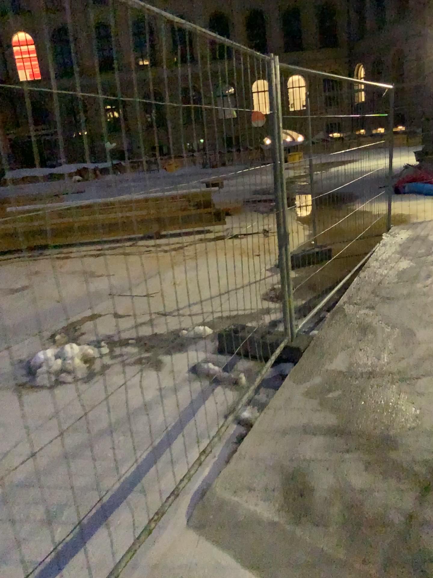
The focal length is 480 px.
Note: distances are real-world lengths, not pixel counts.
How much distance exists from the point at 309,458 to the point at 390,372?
0.91 m

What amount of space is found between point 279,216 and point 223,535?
4.62ft

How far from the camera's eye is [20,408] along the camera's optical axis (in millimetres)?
2172

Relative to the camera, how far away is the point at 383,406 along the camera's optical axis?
2541 millimetres

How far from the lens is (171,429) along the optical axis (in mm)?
2113

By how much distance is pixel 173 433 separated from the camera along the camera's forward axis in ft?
6.88

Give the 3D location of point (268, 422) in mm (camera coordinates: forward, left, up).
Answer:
(2537, -280, -738)

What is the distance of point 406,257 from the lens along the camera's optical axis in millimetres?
4762

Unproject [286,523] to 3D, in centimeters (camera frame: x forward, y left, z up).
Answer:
(188, -28, -94)

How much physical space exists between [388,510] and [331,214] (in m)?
2.65

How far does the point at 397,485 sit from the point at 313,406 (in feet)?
2.26

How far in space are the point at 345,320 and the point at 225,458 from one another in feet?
5.77

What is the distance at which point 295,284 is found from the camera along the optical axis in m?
3.41

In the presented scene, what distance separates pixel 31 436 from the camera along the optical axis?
2.66m

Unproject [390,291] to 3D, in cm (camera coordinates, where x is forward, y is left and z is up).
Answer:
(405, -148, -7)

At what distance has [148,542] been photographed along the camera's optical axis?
1.84 m

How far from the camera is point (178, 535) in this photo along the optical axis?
1.91 meters
